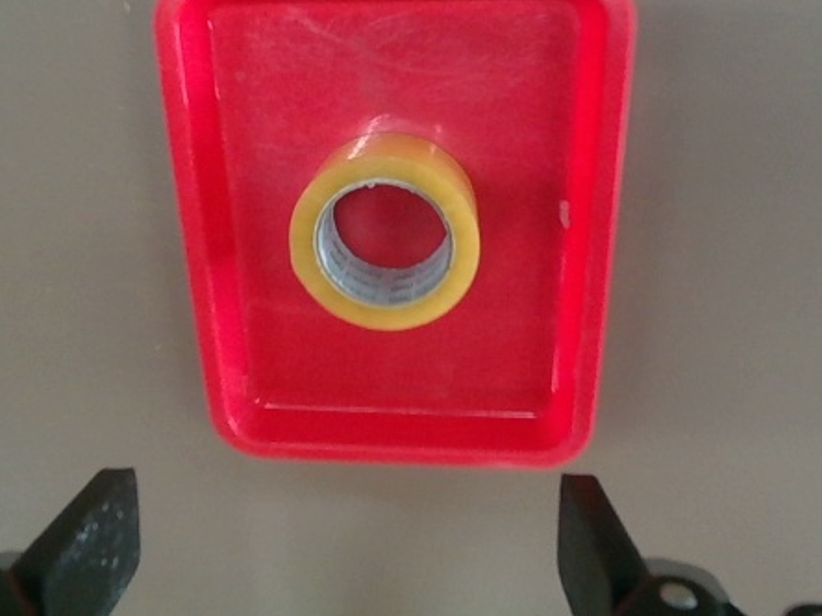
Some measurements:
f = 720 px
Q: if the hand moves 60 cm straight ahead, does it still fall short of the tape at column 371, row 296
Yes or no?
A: no
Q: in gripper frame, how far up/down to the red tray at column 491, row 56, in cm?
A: It's 13.2 cm up in the gripper's frame.
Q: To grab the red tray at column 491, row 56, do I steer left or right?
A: Right, I think.
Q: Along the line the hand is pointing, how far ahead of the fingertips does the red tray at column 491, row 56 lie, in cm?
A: I'd say 27.7 cm.
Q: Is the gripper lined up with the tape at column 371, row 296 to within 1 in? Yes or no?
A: yes
